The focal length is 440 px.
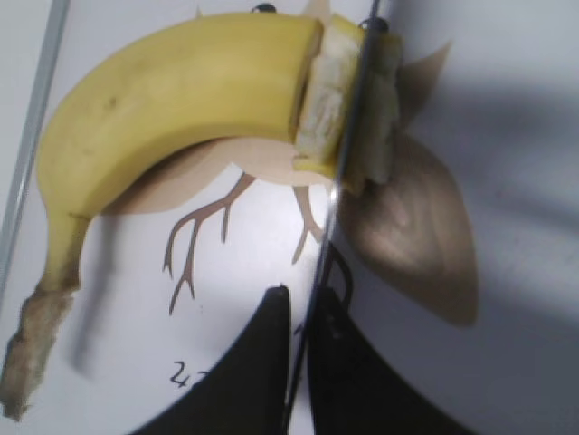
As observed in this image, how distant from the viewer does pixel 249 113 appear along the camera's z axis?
12.3 centimetres

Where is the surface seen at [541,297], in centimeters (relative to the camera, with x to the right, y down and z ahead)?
(7.1, 2.6, 12.7)

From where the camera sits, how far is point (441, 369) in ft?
0.439

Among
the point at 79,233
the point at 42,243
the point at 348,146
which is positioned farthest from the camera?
the point at 42,243

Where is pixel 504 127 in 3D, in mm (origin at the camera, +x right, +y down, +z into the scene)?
(62, -22, 131)

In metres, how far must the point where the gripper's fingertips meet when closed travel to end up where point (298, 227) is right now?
0.036

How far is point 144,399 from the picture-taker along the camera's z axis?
0.161 m

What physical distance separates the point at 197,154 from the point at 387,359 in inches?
3.65

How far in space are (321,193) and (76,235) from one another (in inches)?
3.19

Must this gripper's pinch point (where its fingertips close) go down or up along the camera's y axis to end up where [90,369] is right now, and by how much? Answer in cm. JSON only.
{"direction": "down", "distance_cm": 3.0}

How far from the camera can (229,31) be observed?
0.123m

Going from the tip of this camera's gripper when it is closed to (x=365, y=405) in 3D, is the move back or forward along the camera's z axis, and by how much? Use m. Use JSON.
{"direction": "back", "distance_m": 0.052}

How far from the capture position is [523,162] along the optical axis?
0.423 feet

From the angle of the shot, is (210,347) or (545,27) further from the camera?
(210,347)

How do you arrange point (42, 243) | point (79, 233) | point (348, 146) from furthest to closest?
point (42, 243) → point (79, 233) → point (348, 146)

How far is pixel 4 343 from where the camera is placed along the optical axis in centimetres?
18.1

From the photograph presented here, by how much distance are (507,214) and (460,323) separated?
0.114ft

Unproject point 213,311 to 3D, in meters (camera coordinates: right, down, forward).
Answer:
(-0.027, 0.037, 0.154)

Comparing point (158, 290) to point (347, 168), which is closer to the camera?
point (347, 168)

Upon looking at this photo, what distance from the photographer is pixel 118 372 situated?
0.165m

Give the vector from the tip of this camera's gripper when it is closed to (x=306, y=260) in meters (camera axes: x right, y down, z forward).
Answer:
(0.002, -0.014, 0.025)

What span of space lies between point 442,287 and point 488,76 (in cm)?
6.4

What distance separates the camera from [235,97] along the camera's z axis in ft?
0.403

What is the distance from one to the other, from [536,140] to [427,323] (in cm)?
6.2

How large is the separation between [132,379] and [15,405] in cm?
3.7

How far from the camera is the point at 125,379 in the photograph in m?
0.164
